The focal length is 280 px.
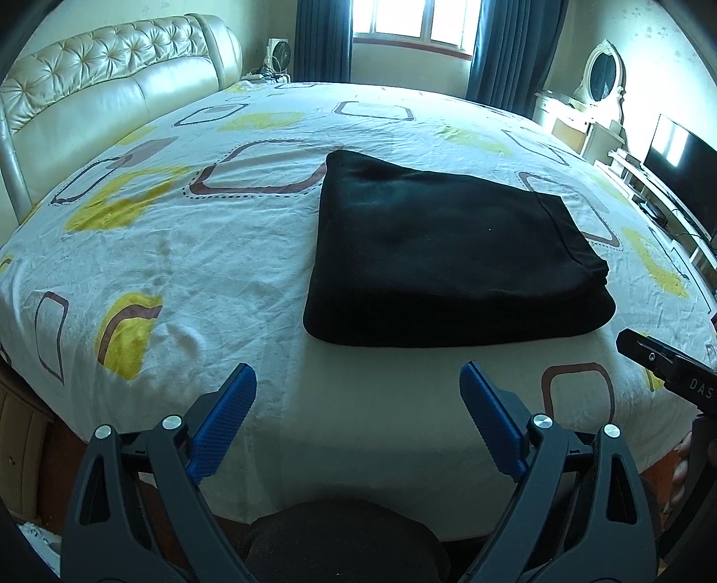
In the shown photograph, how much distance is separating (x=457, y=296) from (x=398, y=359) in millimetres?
60

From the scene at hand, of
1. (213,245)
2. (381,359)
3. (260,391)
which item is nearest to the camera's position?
(260,391)

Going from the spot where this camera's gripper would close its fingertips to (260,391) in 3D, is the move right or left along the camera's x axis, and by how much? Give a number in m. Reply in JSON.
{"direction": "left", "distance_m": 0.063}

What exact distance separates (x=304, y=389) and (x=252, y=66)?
271.4cm

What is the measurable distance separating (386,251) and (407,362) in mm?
78

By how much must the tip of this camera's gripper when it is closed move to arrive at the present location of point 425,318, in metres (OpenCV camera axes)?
(0.043, -0.017, 0.040)

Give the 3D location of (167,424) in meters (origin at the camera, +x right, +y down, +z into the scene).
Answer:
(-0.059, 0.042, 0.063)

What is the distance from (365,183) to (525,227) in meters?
0.169

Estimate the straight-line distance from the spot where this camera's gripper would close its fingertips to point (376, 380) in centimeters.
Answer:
5.4

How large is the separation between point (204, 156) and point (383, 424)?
540mm

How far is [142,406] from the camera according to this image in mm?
145

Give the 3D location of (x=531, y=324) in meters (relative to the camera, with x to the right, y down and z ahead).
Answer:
(0.137, 0.028, 0.188)

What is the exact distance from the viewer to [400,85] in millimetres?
2350

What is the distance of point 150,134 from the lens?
599 mm

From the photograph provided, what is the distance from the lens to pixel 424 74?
2.228 meters

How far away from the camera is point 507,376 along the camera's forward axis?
0.595 feet

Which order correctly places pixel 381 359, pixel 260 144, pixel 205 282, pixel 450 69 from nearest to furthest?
pixel 381 359
pixel 205 282
pixel 260 144
pixel 450 69

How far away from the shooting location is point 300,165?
15.34 inches

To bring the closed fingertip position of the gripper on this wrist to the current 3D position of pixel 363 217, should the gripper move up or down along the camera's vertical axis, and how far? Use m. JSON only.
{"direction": "up", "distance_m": 0.092}

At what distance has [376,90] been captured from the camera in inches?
41.43

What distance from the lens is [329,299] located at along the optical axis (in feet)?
0.554

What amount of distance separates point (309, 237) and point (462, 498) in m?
0.258

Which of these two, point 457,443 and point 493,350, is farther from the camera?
point 493,350

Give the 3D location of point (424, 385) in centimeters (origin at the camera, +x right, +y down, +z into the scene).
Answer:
(4.5, 6.5, 17.6)

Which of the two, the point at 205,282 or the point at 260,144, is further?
the point at 260,144

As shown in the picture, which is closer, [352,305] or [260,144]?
[352,305]

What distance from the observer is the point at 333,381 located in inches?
6.84
